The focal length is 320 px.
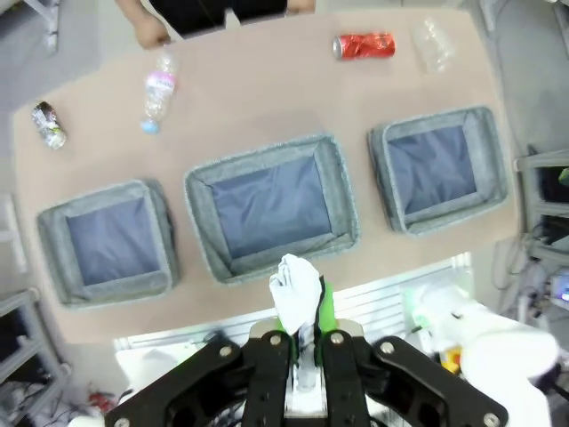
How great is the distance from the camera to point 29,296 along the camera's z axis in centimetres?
137.1

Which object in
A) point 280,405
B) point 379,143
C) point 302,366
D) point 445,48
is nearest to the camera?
point 280,405

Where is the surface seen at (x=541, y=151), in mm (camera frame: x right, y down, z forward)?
(1644, -431, 1602)

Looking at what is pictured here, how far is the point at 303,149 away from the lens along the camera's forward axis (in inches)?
24.30

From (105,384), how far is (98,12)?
7.174ft

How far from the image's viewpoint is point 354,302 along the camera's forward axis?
82.8 centimetres

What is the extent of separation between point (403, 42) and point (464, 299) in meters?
0.640

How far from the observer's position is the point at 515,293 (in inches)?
66.65

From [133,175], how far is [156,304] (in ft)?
0.916

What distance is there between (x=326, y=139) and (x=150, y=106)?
1.131 feet

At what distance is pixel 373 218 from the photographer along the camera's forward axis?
65.9cm

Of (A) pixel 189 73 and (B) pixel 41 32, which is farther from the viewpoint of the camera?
(B) pixel 41 32

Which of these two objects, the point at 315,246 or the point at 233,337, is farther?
the point at 233,337

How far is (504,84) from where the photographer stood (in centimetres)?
153.7

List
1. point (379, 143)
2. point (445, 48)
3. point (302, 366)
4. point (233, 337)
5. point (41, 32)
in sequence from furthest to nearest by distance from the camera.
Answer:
point (41, 32), point (233, 337), point (445, 48), point (379, 143), point (302, 366)

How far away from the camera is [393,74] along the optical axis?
0.627m

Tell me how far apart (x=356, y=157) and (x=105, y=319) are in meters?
0.669

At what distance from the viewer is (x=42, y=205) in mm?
594

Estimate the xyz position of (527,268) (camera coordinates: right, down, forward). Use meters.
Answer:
(1.556, 0.327, 1.677)

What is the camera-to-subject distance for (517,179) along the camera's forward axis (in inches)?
63.40

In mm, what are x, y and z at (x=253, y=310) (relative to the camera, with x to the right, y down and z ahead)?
(-75, 195, 661)

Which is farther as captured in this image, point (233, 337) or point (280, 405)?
point (233, 337)

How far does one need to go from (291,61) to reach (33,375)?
2055 mm
